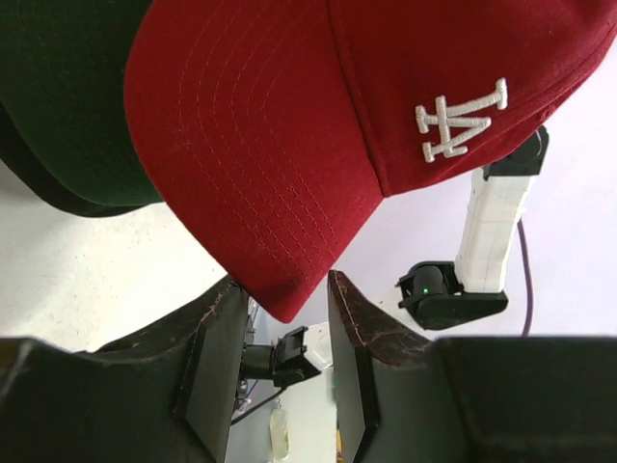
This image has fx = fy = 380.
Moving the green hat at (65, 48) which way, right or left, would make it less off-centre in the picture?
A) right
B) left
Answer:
A)
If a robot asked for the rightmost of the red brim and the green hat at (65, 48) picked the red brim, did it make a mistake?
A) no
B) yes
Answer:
A)
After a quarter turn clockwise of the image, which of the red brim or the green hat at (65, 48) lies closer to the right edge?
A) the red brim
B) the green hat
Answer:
B)
